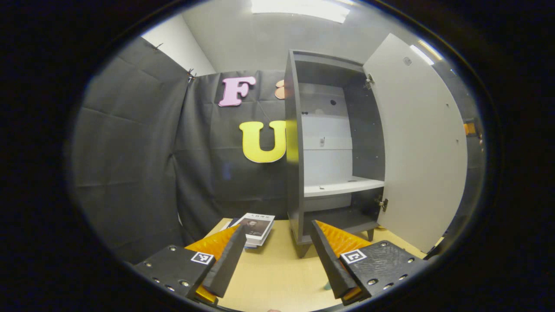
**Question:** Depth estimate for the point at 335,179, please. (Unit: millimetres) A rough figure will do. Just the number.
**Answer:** 728

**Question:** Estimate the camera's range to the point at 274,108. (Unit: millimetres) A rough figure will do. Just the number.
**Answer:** 1006

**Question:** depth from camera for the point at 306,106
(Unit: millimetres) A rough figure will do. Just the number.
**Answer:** 756

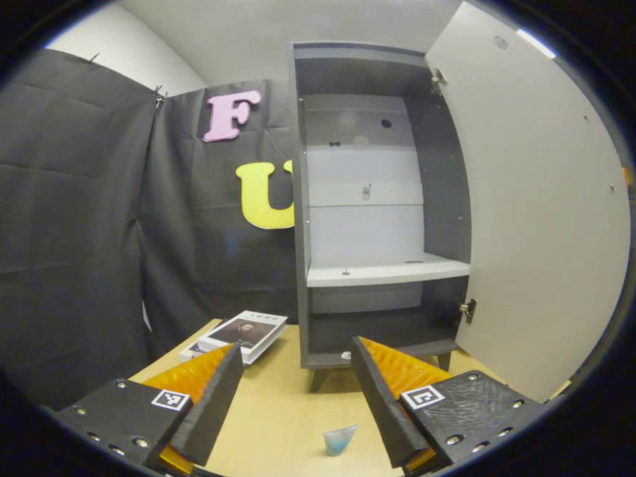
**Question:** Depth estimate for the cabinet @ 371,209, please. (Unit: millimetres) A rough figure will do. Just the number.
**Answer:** 720

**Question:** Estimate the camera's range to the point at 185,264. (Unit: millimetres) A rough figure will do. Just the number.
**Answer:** 949

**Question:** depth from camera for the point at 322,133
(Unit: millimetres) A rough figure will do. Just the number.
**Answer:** 716

